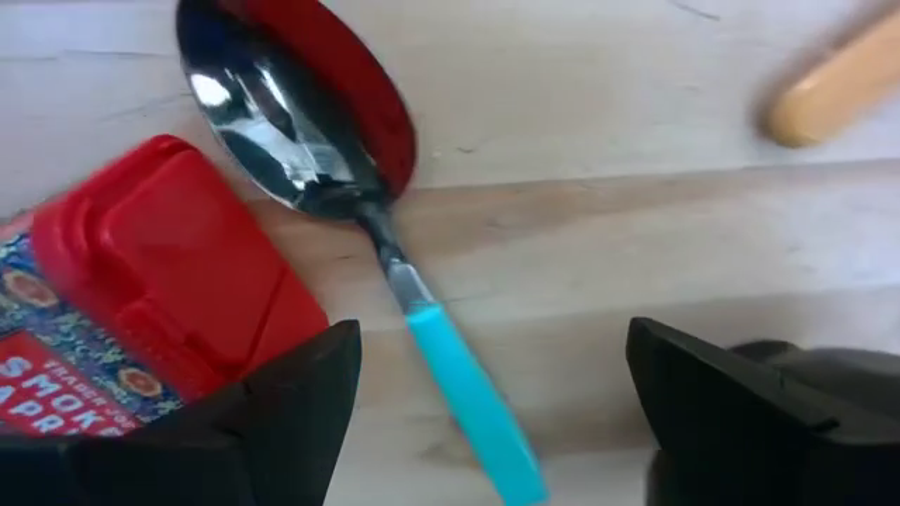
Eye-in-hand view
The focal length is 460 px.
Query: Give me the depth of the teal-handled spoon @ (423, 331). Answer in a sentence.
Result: The distance from the camera to the teal-handled spoon @ (423, 331) is 0.131m.
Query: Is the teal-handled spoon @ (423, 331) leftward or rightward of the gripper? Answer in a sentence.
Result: The teal-handled spoon @ (423, 331) is positioned to the gripper's left.
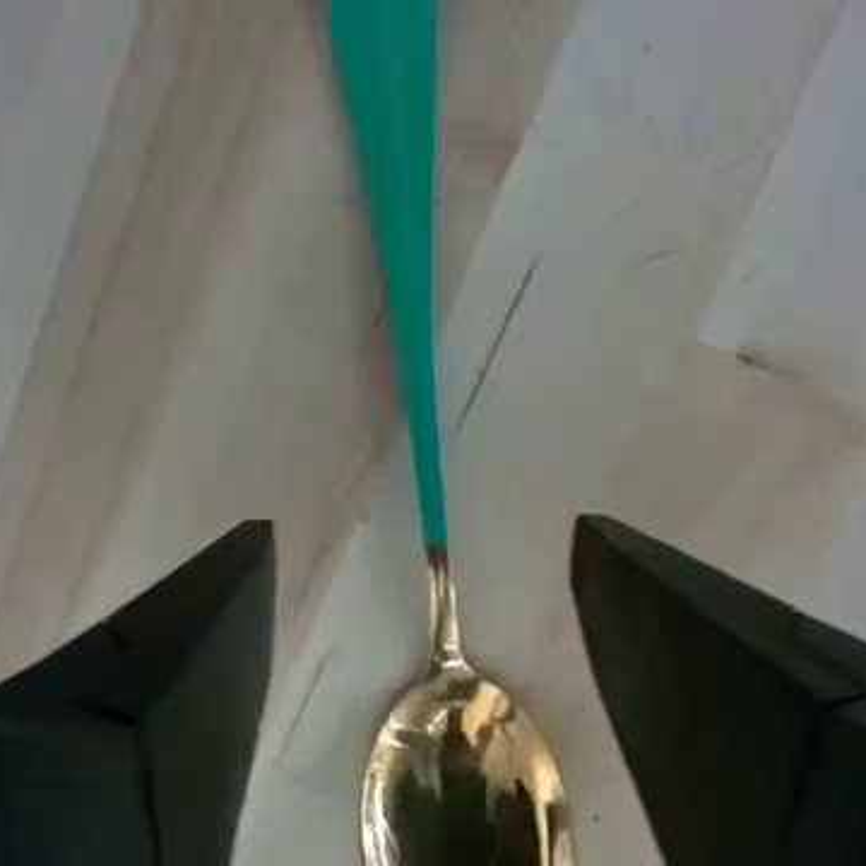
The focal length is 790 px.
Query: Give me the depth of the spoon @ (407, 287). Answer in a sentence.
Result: The distance from the camera to the spoon @ (407, 287) is 0.149m.
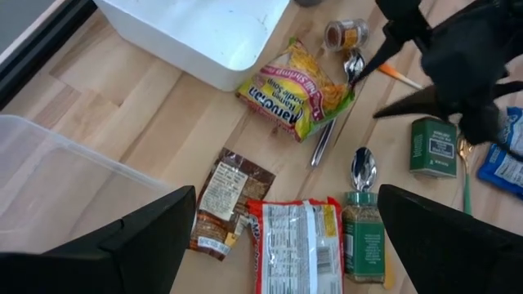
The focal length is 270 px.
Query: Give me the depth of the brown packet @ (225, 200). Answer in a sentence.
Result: The distance from the camera to the brown packet @ (225, 200) is 0.316m.
